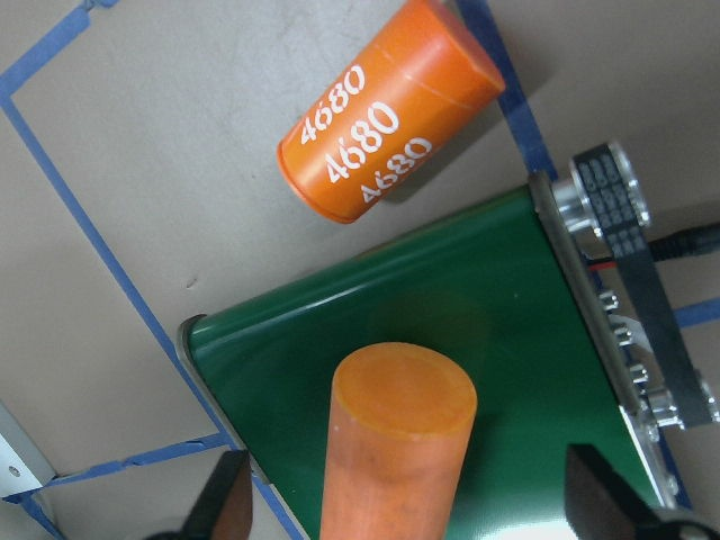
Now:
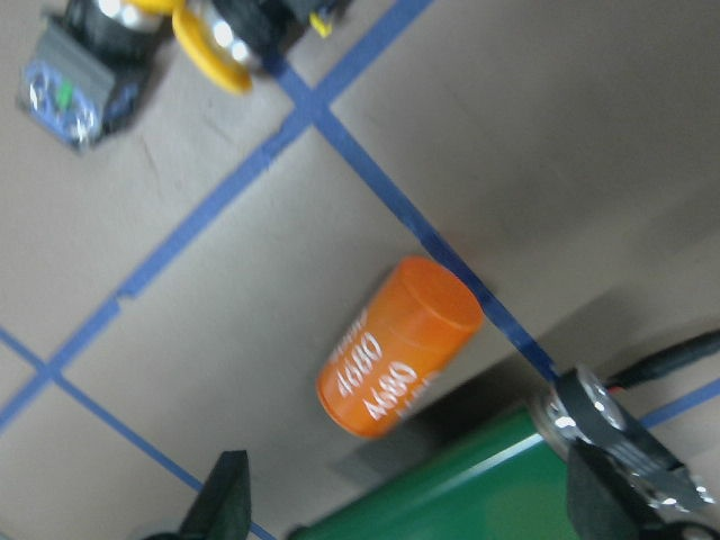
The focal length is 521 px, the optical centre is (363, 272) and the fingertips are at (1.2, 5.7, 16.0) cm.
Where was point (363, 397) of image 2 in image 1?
[327, 149]
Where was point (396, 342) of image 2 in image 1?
[388, 71]
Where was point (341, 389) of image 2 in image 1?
[303, 138]
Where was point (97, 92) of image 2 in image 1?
out of view
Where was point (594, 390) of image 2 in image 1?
[629, 169]
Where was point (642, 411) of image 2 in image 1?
[673, 299]
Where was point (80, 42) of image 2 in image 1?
out of view
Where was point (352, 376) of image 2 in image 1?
[321, 119]
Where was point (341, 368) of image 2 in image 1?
[312, 113]
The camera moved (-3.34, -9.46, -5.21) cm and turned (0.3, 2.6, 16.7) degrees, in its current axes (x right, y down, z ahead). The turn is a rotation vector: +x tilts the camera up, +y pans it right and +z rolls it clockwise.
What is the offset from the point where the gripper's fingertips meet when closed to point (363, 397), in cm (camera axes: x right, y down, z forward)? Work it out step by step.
In image 1: (327, 149)
Lens distortion: small
With the camera's turn undone = (327, 149) rotated by (-0.3, -2.6, -16.7) degrees = (270, 170)
Parallax in y = 170 - 397 = -227 px
Pixels from centre = 170 - 272 = -102 px
Depth = (focal length · move down - pixels from centre · move ahead) / parallax = (521 · (-9.46) - (-102) · (-5.21)) / (-227) = (-4928.66 - 531.42) / (-227) = -5460.08 / (-227) = 24.1 cm
Right of the camera = (x - centre x) · depth / focal length = (363 - 363) · 24.1 / 521 = 0.0 cm
Down from the camera = (y - centre y) · depth / focal length = (397 - 272) · 24.1 / 521 = 5.8 cm
From the fingertips = (right, down, depth) - fingertips = (0.0, 5.8, 24.1) - (1.2, 5.7, 16.0) = (-1.2, 0.1, 8.1) cm
Between the fingers? no
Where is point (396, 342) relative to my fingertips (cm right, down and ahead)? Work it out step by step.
In image 1: (388, 71)
Lens distortion: small
With the camera's turn undone = (388, 71) rotated by (-0.3, -2.6, -16.7) degrees = (306, 79)
Parallax in y = 79 - 342 = -263 px
Pixels from centre = 79 - 272 = -193 px
Depth = (focal length · move down - pixels from centre · move ahead) / parallax = (521 · (-9.46) - (-193) · (-5.21)) / (-263) = (-4928.66 - 1005.53) / (-263) = -5934.19 / (-263) = 22.6 cm
Right of the camera = (x - centre x) · depth / focal length = (396 - 363) · 22.6 / 521 = 1.4 cm
Down from the camera = (y - centre y) · depth / focal length = (342 - 272) · 22.6 / 521 = 3.0 cm
From the fingertips = (right, down, depth) - fingertips = (1.4, 3.0, 22.6) - (1.2, 5.7, 16.0) = (0.2, -2.7, 6.6) cm
Between the fingers? no
